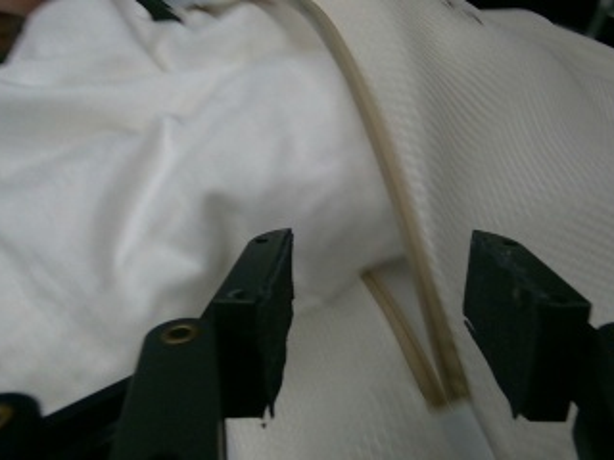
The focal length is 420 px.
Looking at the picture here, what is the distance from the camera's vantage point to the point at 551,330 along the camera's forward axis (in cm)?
6.7

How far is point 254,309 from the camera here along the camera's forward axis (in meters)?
0.07

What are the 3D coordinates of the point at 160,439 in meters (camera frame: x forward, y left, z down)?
(0.051, 0.017, 0.025)

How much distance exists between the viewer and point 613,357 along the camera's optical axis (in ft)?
0.20

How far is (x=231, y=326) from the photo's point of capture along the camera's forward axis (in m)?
0.07

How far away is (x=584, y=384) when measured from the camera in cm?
6.6

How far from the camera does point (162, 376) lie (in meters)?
0.06

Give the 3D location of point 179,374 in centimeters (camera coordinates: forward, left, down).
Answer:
(6.2, 1.8, 2.1)

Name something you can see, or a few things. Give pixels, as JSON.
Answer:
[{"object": "tan zipper band", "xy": [394, 192]}]

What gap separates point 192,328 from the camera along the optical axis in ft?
0.24

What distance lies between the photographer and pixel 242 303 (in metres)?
0.07
